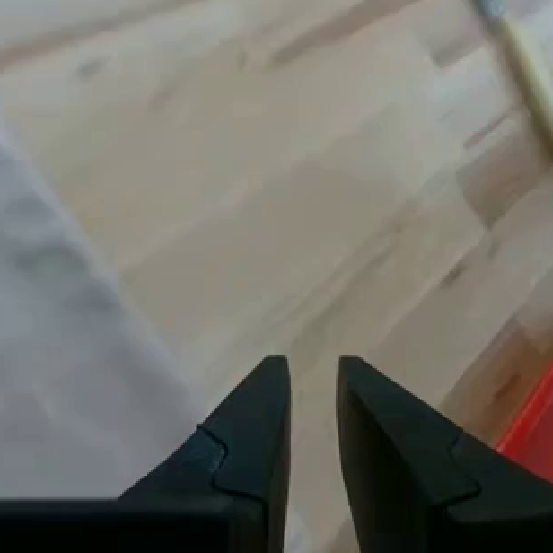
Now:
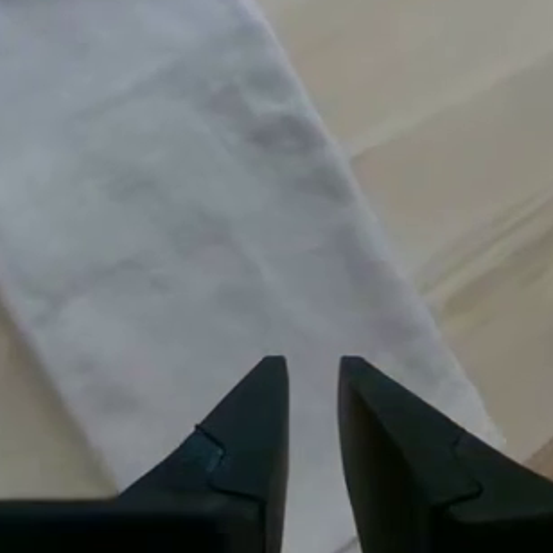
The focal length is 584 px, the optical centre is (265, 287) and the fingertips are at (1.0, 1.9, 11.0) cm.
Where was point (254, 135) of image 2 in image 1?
[13, 261]
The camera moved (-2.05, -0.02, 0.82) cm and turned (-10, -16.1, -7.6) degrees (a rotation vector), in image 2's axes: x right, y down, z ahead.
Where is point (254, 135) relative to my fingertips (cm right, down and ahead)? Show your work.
Match in image 1: (13, 261)
Lens distortion: small
Corrected for the turn = (13, 261) rotated by (10, 16.1, 7.6) degrees = (199, 141)
Shift in x = 199 − 254 = -55 px
Pixels from centre = 199 − 265 = -66 px
Depth = (focal length × move right − pixels from centre × move ahead) ÷ shift = (584 × (-2.05) − (-66) × 0.82) ÷ (-55) = (-1197.2 − (-54.12)) ÷ (-55) = -1143.08 ÷ (-55) = 20.8 cm
Right of the camera = (x − centre x) × depth ÷ focal length = (254 − 265) × 20.8 ÷ 584 = -0.4 cm
Down from the camera = (y − centre y) × depth ÷ focal length = (135 − 287) × 20.8 ÷ 584 = -5.4 cm
From the fingertips = (right, down, depth) − fingertips = (-0.4, -5.4, 20.8) − (1.0, 1.9, 11.0) = (-1.4, -7.3, 9.8) cm
If I closed now, would that point be between the fingertips? no
